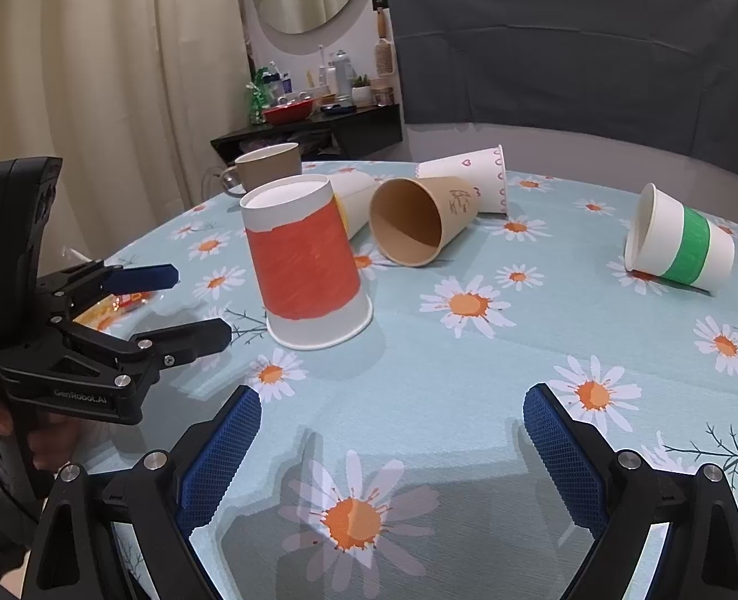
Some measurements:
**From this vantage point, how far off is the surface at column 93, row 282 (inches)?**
6.6

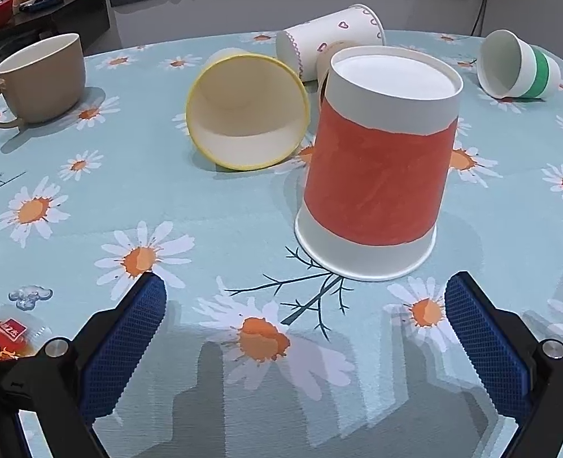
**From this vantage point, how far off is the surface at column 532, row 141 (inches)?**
9.7

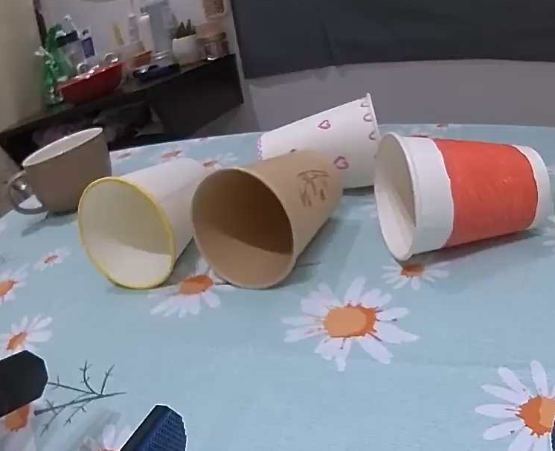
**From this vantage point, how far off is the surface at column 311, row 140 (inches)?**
12.9

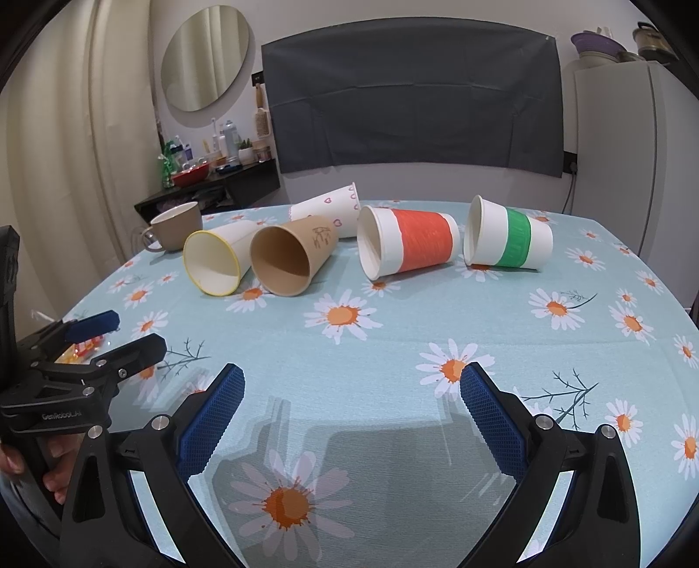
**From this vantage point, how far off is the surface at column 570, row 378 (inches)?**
5.3

